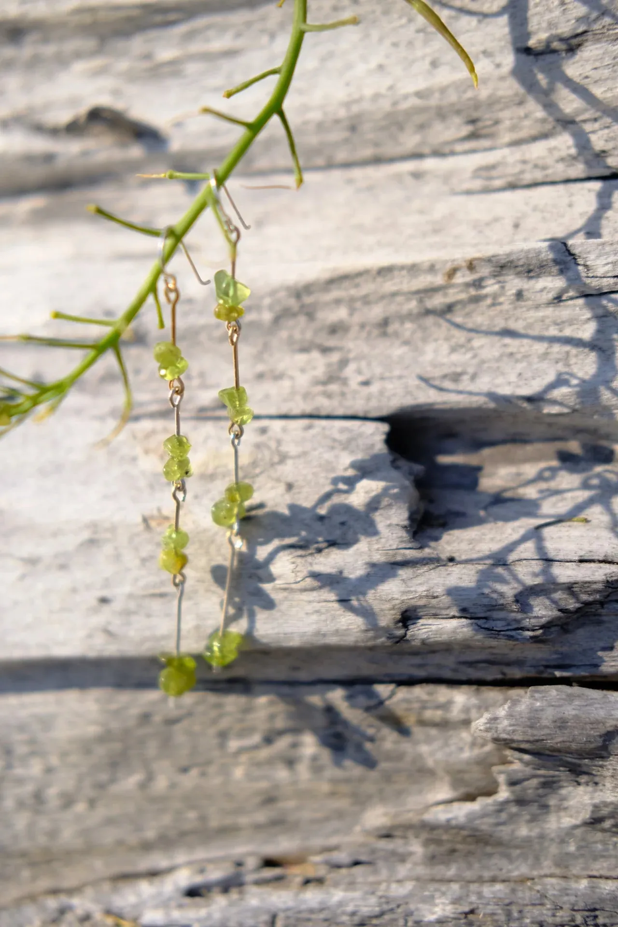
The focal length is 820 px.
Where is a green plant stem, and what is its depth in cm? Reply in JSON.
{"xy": [123, 221], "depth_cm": 11.8}
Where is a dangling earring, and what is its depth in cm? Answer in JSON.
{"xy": [236, 428], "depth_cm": 14.1}
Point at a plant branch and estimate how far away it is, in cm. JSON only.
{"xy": [292, 149], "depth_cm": 12.1}
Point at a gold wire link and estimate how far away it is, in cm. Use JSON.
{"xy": [171, 301], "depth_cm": 13.0}
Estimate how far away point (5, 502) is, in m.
0.154
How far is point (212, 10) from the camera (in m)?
0.157
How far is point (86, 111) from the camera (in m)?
0.161
